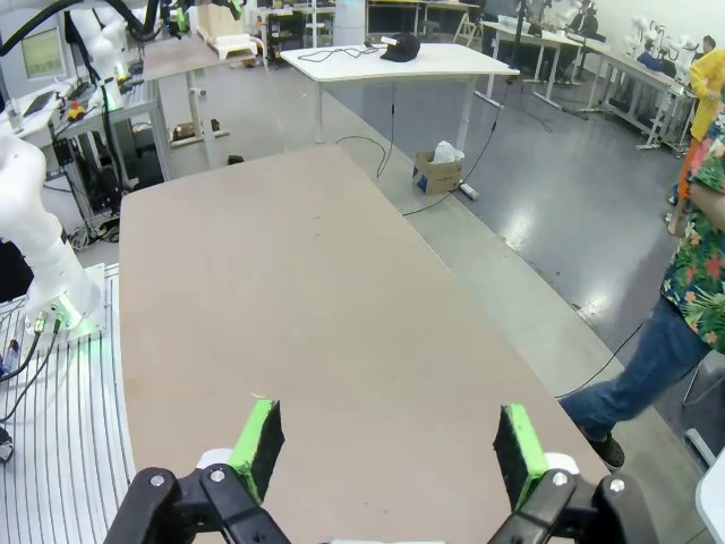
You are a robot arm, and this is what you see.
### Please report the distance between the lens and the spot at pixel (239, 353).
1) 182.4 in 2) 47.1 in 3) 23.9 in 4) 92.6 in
3

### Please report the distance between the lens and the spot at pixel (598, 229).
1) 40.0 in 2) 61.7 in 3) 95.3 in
3

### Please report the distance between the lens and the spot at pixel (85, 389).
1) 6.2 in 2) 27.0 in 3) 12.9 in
2

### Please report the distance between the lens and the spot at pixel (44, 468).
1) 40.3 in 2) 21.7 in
2

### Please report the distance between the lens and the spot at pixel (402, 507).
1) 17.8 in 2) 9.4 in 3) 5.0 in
1

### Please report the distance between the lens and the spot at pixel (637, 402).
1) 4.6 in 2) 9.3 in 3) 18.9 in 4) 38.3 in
4

